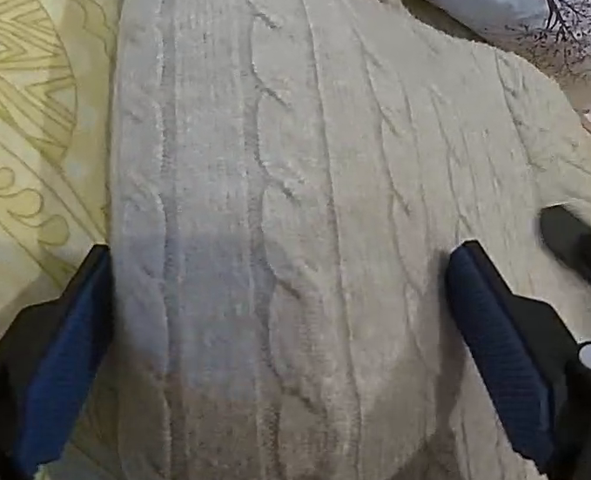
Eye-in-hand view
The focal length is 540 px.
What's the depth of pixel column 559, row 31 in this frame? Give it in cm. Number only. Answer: 26.1
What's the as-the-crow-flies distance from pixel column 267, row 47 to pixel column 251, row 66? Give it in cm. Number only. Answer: 0.7
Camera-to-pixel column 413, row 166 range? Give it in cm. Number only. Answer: 13.2
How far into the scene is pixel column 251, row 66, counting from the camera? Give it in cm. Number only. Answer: 10.9
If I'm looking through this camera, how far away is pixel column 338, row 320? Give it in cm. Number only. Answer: 10.2
